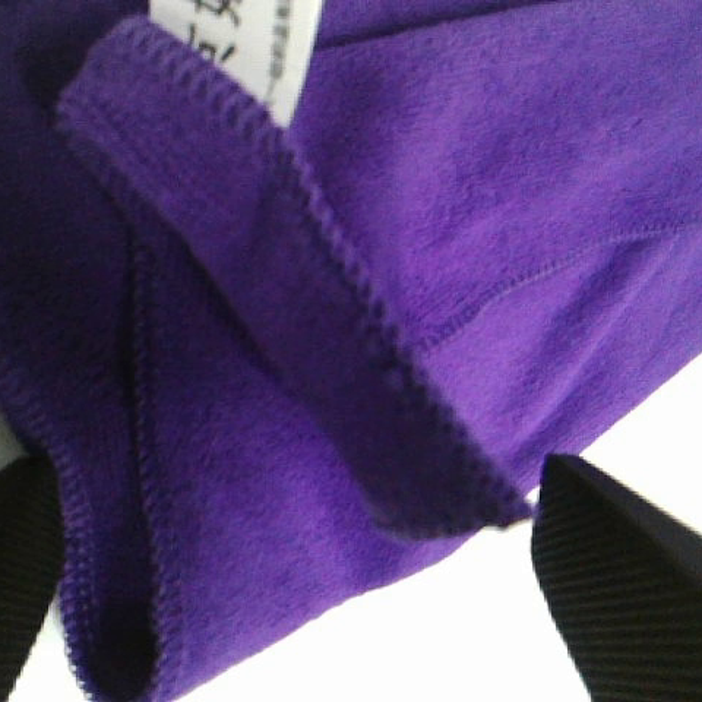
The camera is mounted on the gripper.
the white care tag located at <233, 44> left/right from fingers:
9 mm to the left
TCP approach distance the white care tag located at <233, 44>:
18 mm
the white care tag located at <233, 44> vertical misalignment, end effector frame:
72 mm up
